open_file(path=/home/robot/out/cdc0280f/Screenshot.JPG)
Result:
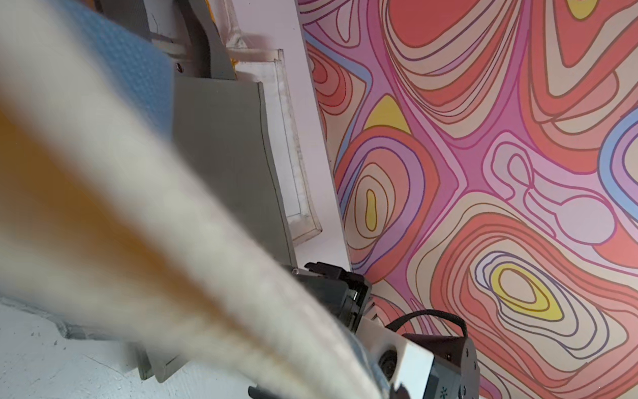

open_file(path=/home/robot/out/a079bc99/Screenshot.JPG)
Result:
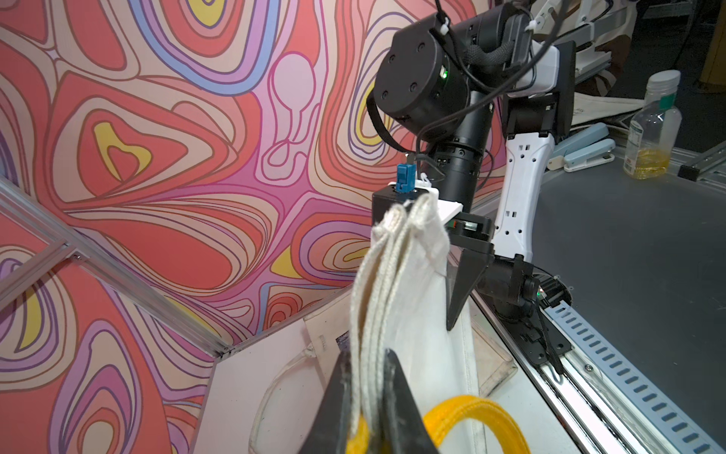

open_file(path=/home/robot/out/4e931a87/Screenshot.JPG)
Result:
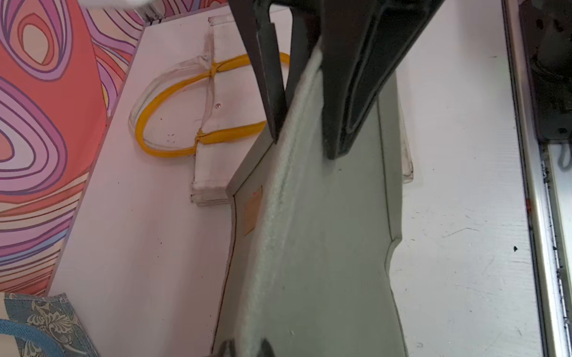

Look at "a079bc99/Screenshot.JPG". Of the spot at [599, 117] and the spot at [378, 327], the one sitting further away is the spot at [599, 117].
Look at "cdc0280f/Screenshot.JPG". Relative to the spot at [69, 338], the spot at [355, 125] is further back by 0.416 m.
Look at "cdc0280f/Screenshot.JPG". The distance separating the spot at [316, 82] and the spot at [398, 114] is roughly 0.229 m.
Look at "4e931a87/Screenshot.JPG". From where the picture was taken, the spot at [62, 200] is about 0.591 m away.
